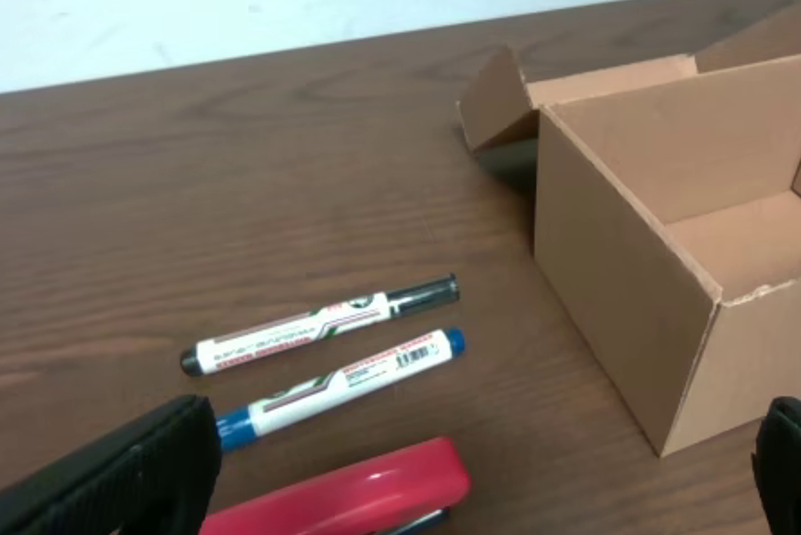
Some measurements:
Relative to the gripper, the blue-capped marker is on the left.
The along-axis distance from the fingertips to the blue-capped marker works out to 14.6 cm.
